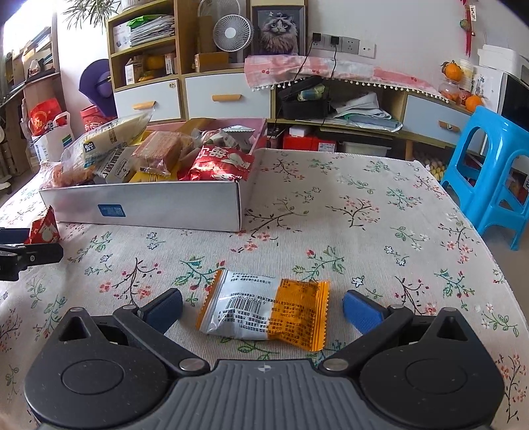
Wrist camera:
### Need the orange packet's length.
A: 2.9 inches B: 1.3 inches
A

